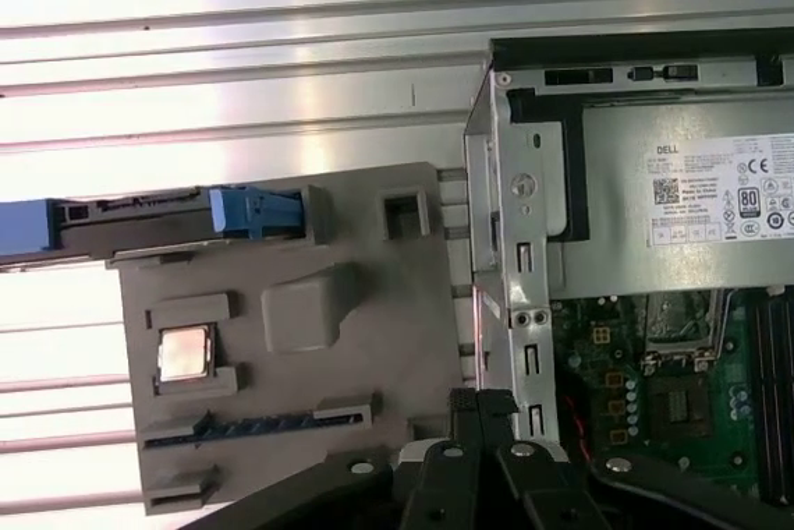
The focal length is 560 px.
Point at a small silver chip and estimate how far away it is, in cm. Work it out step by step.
Pixel: (184, 349)
Opposite edges: (158, 356), (210, 350)
Apparent size = √((210 - 158)² + (356 - 350)²) = 52 px
Real size ≈ 3.4 cm
Distance from the camera = focal length · real size / apparent size = 560 · 3.4 / 52 = 36.6 cm
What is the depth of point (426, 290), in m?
0.370
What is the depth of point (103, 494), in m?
0.366
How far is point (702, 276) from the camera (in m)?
0.222
